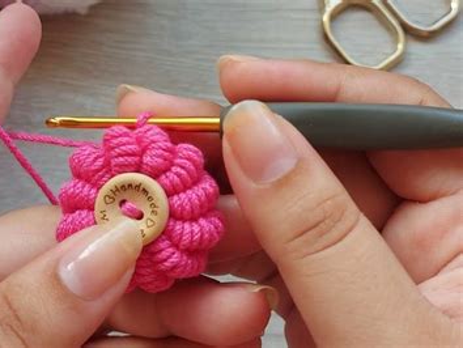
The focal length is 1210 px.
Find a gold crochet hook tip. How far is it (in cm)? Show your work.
Position in the image: (132, 123)
Edge pixels: (46, 121), (219, 124)
Size in the image = √((219 - 46)² + (124 - 121)²) = 173 px
True size ≈ 4.5 cm
Depth = focal length · true size / size in the image = 1210 · 4.5 / 173 = 31.5 cm
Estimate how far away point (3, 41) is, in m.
0.367
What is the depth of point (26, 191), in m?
0.407
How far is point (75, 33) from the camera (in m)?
0.414
